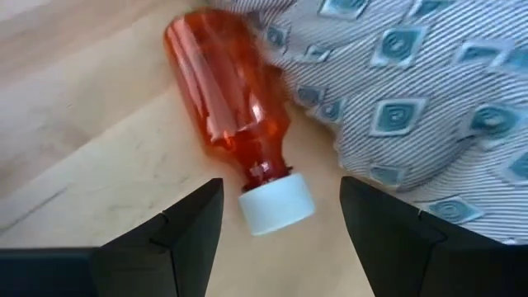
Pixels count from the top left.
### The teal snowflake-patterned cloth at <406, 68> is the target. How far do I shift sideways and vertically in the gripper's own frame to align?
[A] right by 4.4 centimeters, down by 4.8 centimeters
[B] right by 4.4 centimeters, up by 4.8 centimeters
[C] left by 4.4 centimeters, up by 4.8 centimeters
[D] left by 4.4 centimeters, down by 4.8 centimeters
B

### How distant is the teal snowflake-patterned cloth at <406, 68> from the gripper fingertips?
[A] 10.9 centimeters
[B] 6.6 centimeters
B

